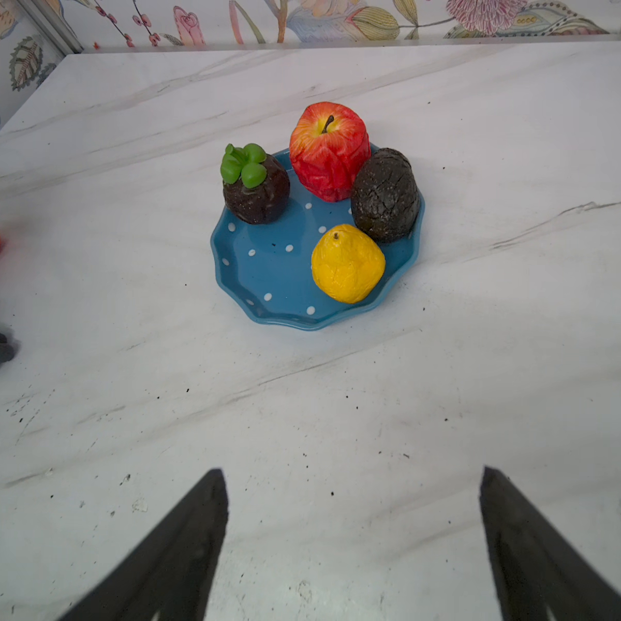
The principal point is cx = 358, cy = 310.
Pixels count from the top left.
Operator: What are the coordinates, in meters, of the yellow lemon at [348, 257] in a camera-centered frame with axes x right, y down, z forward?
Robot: (-0.003, -0.027, 0.251)
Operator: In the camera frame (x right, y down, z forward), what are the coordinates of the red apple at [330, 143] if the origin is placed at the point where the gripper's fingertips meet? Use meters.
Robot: (-0.018, -0.168, 0.189)
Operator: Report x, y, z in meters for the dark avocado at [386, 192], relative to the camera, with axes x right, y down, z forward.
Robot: (0.026, -0.074, 0.265)
